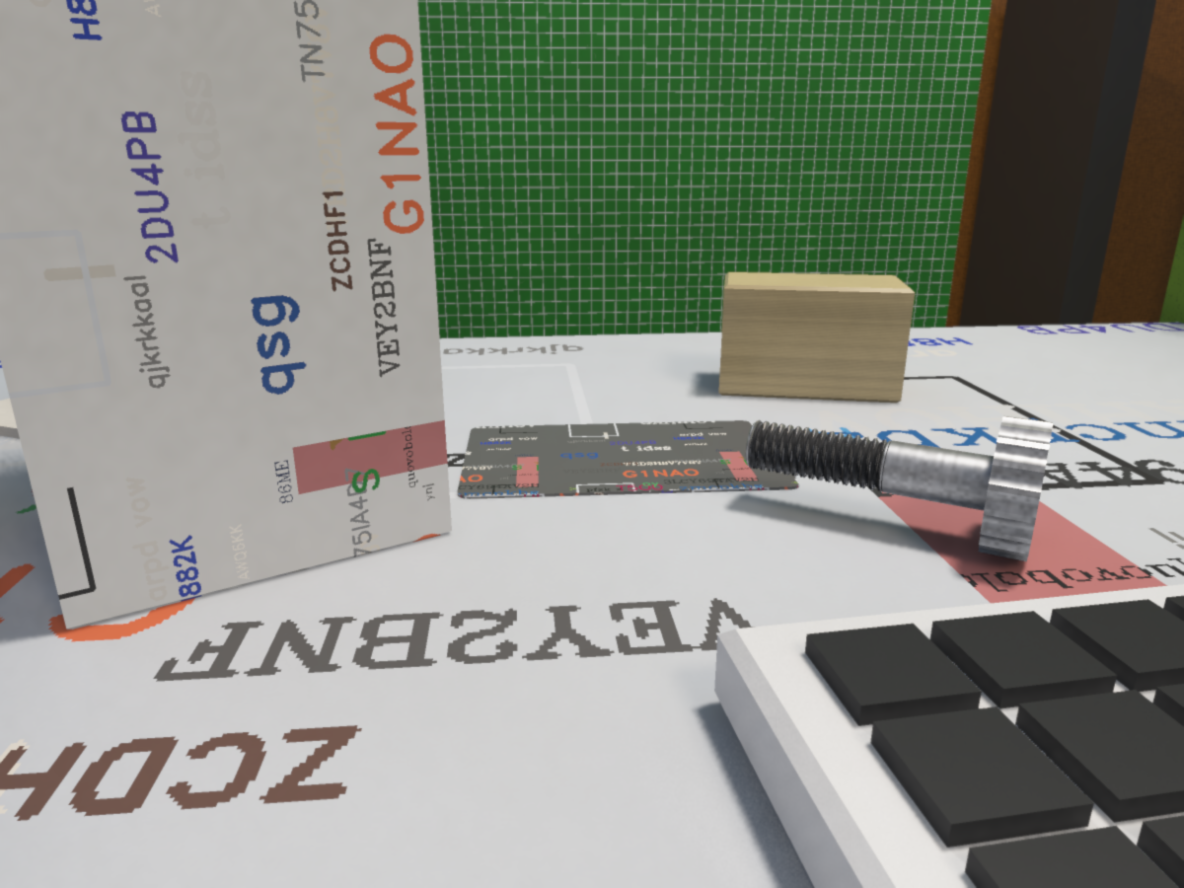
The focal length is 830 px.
The camera sees the block at (815, 336) at a depth of 27.4 cm.
The range from the camera to the card at (612, 460) is 22.6 cm.
From the lens, pixel (683, 669) is about 13.6 cm away.
The z-distance from the camera to the bolt at (925, 473) is 17.4 cm.
Of pixel (672, 659) and pixel (498, 787), the one sitting further away is pixel (672, 659).
